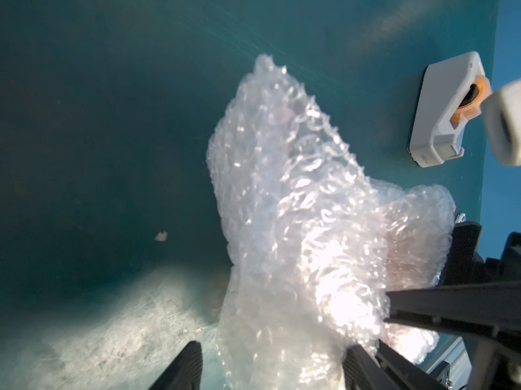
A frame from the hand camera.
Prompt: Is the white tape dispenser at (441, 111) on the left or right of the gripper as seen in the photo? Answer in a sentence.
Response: Relative to my fingers, the white tape dispenser at (441, 111) is on my right.

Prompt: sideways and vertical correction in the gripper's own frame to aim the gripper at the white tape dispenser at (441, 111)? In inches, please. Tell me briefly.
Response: It's 7.4in right and 2.5in up.

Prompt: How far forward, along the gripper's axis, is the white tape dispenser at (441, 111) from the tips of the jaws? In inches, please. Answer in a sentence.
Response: The fingertips would come level with the white tape dispenser at (441, 111) after a forward move of 8.1in.

